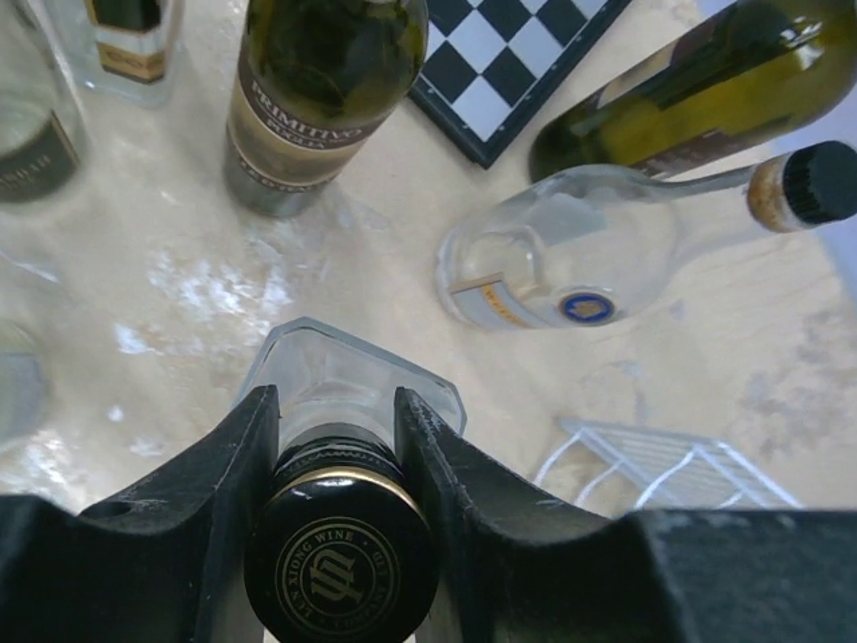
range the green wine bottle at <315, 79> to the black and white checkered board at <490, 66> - 27cm
